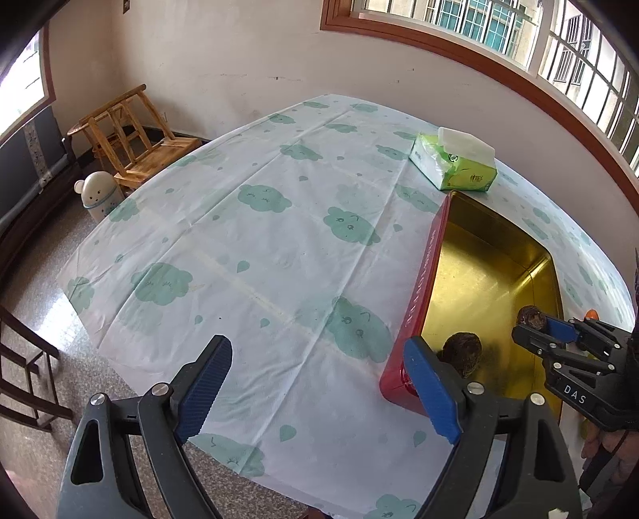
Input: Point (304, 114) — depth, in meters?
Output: 0.449
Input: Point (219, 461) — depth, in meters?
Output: 0.126
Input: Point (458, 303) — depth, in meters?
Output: 0.218
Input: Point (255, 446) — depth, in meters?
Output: 0.136
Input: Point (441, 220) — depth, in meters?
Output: 0.218
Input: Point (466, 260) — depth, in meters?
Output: 0.251
